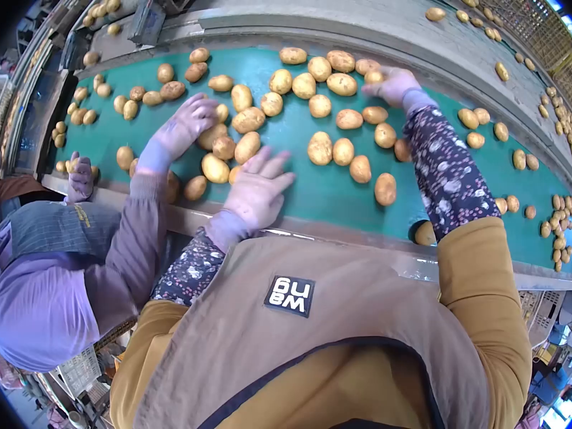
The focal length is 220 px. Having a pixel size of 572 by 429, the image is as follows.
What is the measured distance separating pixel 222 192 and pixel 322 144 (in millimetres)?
209

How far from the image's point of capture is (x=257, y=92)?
16.10 inches

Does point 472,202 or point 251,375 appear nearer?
point 251,375

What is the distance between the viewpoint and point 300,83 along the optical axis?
1.208 feet

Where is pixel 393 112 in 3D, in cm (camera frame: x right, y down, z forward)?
(22.2, -21.5, 38.9)

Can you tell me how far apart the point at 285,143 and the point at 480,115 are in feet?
1.584

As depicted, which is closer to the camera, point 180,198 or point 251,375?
point 251,375

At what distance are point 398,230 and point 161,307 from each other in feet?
1.410

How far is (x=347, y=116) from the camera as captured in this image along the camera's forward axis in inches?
14.31

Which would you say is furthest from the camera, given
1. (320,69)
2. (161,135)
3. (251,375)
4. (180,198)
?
(180,198)

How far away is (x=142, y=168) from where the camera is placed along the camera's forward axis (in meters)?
0.292

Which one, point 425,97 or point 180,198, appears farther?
point 180,198

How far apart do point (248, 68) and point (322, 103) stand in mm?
201

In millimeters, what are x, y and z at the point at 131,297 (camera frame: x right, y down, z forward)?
(-219, 114, 240)

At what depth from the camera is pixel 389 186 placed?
363 mm

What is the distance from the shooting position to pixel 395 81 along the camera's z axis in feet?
0.931

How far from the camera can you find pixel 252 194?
1.086 feet

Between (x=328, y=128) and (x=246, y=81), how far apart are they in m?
0.206

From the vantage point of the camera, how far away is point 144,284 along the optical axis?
0.878ft

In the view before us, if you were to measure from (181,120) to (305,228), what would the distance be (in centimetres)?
29.6

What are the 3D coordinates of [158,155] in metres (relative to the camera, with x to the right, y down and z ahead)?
(-0.203, -0.093, 0.301)

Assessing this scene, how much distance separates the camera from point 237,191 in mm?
345

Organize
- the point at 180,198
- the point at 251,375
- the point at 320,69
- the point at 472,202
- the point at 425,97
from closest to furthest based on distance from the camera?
the point at 251,375 → the point at 472,202 → the point at 425,97 → the point at 320,69 → the point at 180,198
